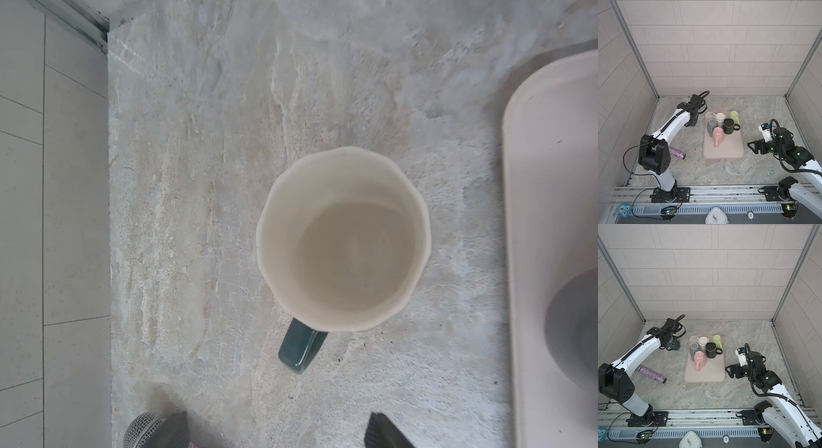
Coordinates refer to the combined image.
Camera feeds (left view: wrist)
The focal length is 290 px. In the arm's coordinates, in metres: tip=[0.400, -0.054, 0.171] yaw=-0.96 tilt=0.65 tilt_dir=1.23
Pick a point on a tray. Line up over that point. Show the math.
Tray: at (570, 188)
Where the gripper would land: (351, 335)
Offset right in the image: about 0.142 m
Offset up in the image: about 0.101 m
Image right, in the arm's axes = (cos(yaw), sin(yaw)) = (cos(-0.96), sin(-0.96)) = (0.574, -0.819)
Image up, in the arm's axes = (-sin(yaw), cos(yaw)) = (0.819, 0.574)
Move = offset right * image right + offset up * image up = 0.142 * (0.574, -0.819) + 0.101 * (0.819, 0.574) = (0.164, -0.058) m
Target = tip + move = (0.400, -0.054) + (0.164, -0.058) = (0.564, -0.112) m
Distance to move = sqrt(0.164^2 + (-0.058)^2) = 0.174 m
Lined up before moving (within 0.02 m)? 0.174 >= 0.02, so no
